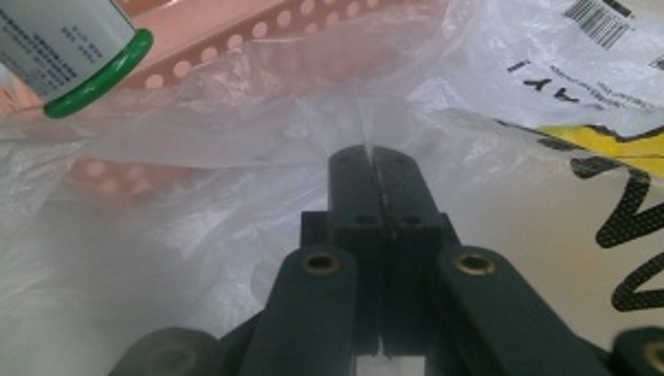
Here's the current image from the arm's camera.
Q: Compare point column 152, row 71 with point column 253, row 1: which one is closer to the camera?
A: point column 152, row 71
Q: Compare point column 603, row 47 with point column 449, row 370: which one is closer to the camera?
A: point column 449, row 370
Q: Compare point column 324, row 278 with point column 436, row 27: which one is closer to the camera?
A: point column 324, row 278
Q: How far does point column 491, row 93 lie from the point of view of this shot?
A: 27.4 cm
